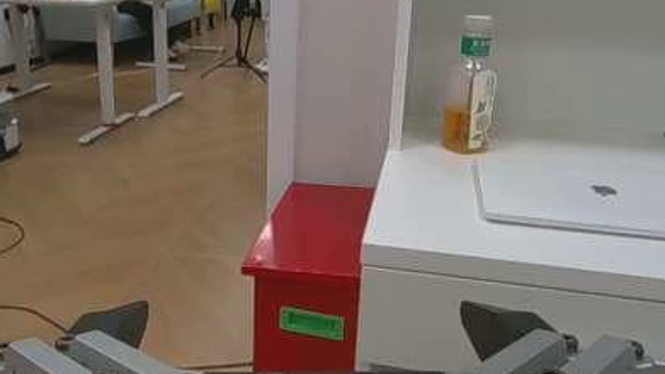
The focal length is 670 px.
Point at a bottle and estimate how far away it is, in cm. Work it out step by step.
Location: (470, 92)
Edges: (462, 151), (482, 16)
Apparent size = sqrt((482 - 462)**2 + (151 - 16)**2) = 136 px
True size ~ 19.7 cm
Distance from the camera = focal length * true size / apparent size = 670 * 19.7 / 136 = 97.1 cm
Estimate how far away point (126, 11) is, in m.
5.344
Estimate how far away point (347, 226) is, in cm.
110.8
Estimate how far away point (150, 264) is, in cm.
222.8
